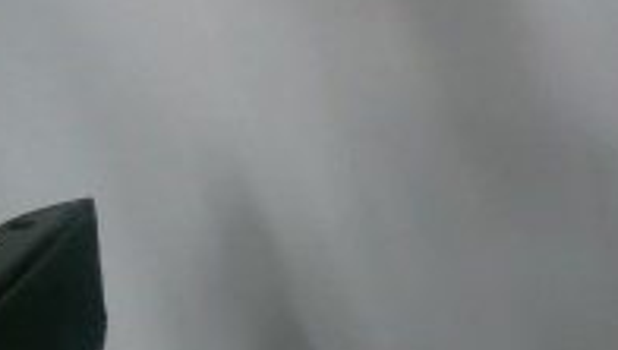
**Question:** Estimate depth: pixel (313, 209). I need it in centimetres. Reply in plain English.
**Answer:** Around 16.0 cm.

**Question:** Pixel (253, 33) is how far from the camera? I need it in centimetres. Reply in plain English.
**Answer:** Pixel (253, 33) sits about 16.6 cm away.

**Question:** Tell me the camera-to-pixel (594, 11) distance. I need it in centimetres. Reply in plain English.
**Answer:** About 17.1 cm.

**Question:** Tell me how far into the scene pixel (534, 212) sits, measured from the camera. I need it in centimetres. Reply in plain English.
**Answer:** I'd say 16.2 cm.

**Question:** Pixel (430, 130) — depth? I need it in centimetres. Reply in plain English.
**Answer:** I'd estimate 16.4 cm.

